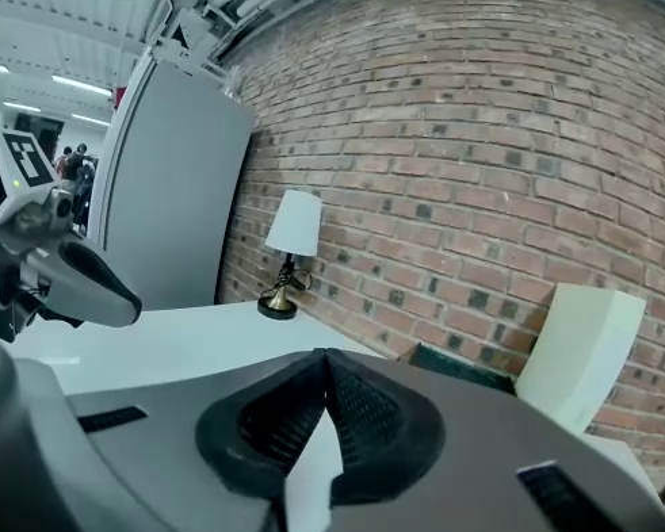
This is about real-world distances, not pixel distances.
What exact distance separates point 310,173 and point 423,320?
59.6cm

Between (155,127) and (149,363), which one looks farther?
(155,127)

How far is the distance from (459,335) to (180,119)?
1.127 metres

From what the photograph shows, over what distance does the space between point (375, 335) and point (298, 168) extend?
64.1cm

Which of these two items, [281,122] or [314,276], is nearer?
[314,276]

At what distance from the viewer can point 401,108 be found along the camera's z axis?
1.652 ft

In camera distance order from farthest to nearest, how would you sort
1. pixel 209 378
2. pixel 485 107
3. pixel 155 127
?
pixel 155 127
pixel 485 107
pixel 209 378

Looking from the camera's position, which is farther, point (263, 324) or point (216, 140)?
point (216, 140)

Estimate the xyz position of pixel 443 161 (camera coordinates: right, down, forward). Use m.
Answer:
(0.292, -0.266, 0.456)

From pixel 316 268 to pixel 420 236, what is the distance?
1.122 ft

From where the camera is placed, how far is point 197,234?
0.763 m

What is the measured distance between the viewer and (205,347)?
15.18 inches

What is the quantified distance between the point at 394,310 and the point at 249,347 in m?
0.375

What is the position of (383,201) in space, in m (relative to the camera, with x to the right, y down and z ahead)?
(0.146, -0.182, 0.548)

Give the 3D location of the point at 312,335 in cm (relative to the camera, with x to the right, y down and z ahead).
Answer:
(-5.7, 19.8, 57.2)

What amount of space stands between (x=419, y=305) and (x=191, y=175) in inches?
36.07

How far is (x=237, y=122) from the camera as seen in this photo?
721 millimetres

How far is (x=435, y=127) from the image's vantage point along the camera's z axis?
18.02 inches

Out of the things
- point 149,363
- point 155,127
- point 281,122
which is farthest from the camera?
point 281,122

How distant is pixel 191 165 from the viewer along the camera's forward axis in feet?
2.115

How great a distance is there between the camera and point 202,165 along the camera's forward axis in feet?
2.228

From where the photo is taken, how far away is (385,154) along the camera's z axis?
0.543m

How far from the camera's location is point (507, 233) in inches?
15.23
